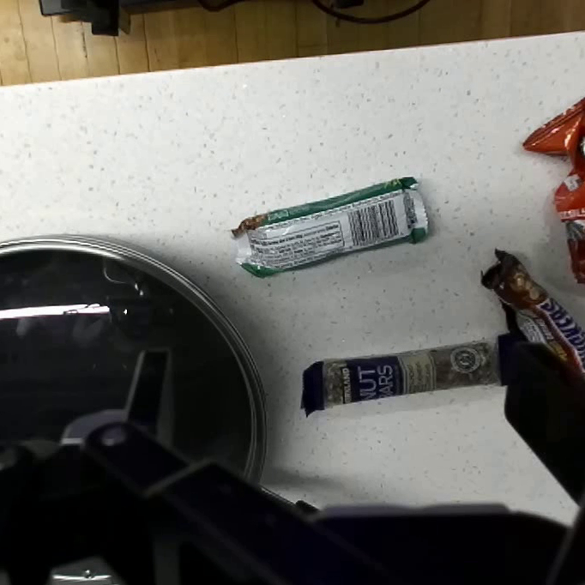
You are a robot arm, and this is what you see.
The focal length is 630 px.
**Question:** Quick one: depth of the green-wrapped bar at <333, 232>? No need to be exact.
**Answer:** Its depth is about 42 centimetres.

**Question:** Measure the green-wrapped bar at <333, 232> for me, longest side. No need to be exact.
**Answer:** My estimate is 13 centimetres.

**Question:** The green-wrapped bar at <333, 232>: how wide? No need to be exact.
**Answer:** I'd put it at 4 centimetres.

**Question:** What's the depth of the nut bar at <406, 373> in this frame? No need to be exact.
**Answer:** It's about 46 centimetres away.

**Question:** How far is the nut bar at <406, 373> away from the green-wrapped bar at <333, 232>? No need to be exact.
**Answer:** Close to 12 centimetres.

